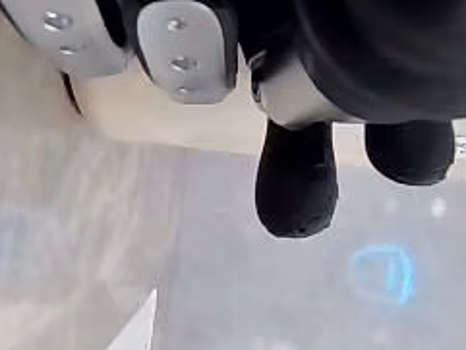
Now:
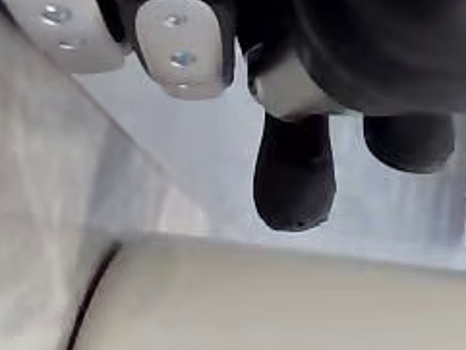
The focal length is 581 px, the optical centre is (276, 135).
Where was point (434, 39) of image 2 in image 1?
on the gripper
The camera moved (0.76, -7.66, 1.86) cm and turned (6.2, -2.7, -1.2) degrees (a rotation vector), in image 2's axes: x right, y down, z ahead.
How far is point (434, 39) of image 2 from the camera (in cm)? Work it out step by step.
In image 1: it moves with the camera, so can't triangulate
Depth ≈ 6.3 cm
